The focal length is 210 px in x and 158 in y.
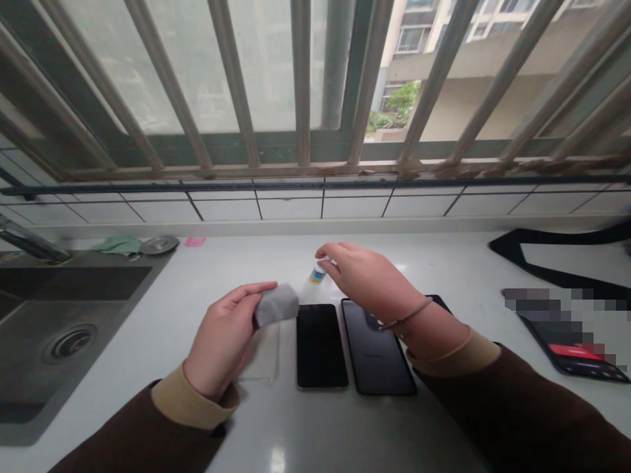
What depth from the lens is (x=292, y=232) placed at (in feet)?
1.717

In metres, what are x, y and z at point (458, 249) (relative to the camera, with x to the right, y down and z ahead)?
(0.337, 0.043, 0.534)

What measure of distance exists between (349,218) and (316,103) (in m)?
0.338

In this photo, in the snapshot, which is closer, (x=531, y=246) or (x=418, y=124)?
(x=418, y=124)

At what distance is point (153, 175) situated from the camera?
40.8cm

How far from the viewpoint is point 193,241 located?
522 millimetres

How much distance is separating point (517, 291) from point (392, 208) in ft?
0.997

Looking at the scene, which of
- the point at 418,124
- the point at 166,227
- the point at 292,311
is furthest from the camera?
the point at 166,227

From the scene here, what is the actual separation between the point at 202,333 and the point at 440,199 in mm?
582

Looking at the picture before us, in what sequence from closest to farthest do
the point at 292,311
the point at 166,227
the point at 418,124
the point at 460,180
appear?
1. the point at 292,311
2. the point at 418,124
3. the point at 460,180
4. the point at 166,227

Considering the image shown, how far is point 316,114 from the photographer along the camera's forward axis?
1.555 ft

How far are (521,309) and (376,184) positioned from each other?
383 millimetres

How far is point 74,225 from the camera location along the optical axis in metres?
0.494

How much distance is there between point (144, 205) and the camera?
1.516 feet

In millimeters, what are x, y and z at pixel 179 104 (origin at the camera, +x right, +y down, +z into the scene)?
(-223, -290, 329)

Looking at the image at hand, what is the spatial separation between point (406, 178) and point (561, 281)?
398 millimetres

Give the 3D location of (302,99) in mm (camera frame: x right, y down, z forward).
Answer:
(-21, -288, 334)

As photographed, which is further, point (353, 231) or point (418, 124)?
point (353, 231)

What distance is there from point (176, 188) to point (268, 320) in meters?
0.399

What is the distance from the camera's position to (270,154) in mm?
496

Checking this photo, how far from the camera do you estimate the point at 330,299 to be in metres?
0.390

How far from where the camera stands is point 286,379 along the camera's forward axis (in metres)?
0.281

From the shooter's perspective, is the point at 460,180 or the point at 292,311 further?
the point at 460,180
